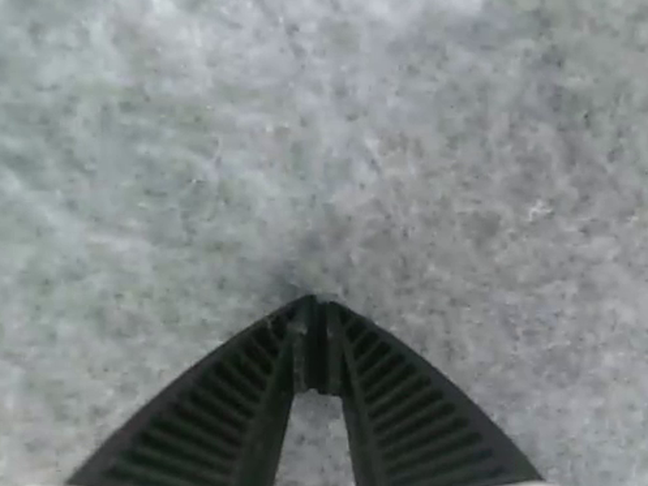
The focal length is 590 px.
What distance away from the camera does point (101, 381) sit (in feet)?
0.401

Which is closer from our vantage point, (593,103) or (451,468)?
(451,468)

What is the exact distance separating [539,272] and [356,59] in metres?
0.058

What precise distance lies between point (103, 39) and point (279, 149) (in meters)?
0.036

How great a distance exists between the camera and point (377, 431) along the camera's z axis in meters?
0.091

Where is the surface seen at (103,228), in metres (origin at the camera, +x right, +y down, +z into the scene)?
(-0.042, -0.003, 0.115)

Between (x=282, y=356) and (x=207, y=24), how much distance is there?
0.201 feet

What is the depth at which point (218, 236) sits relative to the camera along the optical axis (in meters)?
0.116

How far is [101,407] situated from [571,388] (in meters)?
0.099

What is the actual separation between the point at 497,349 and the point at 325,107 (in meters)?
0.063

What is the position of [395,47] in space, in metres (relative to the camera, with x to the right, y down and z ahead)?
(0.013, -0.037, 0.108)

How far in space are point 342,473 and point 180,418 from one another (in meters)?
0.050

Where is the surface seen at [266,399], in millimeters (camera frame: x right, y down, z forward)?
(-9, 25, 95)

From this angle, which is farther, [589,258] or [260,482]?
[589,258]

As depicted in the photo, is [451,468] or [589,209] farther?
[589,209]

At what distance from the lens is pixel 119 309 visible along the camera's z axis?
11.9 cm

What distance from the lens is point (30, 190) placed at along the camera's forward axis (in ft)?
0.369

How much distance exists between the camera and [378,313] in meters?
0.121

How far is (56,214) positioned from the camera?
0.373 feet

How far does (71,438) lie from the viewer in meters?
0.125

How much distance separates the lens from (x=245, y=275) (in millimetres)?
118
